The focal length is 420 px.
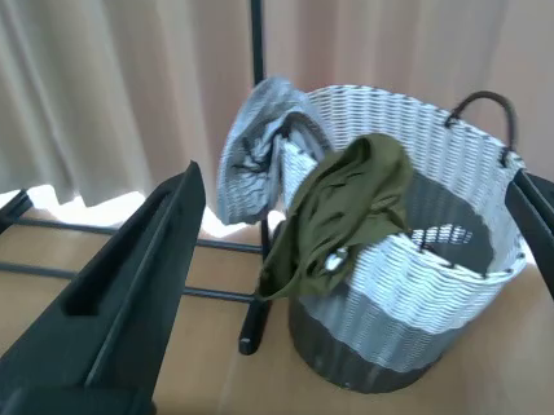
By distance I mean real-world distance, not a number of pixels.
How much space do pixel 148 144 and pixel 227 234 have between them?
0.295 meters

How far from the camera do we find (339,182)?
468 millimetres

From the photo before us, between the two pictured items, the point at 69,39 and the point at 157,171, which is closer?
the point at 69,39

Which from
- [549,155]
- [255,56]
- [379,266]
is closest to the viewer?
[379,266]

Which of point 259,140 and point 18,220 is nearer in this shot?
point 259,140

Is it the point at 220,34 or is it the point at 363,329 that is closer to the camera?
the point at 363,329

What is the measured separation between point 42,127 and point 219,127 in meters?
0.418

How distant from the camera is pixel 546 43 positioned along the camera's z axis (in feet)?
2.620

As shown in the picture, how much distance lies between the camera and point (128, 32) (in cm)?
88.9

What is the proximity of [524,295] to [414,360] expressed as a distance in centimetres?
46.4

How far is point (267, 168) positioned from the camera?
2.097 ft

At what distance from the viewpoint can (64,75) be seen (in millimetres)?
958

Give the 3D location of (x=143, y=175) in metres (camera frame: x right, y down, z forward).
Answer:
(-0.342, -0.084, 1.134)

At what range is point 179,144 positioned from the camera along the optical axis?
1.062 metres

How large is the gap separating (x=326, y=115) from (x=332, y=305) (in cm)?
39.8

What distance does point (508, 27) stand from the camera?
2.605ft

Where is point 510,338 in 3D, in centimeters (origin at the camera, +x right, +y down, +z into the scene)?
(48.2, 27.1, 81.7)

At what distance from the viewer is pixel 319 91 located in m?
0.824

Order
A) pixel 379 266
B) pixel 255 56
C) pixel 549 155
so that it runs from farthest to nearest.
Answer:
pixel 549 155 > pixel 255 56 > pixel 379 266

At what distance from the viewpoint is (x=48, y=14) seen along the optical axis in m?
0.868

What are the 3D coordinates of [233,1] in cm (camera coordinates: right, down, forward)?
(-8.4, -40.7, 84.0)

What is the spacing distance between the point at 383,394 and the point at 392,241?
16.23 inches

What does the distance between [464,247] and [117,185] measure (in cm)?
87.3
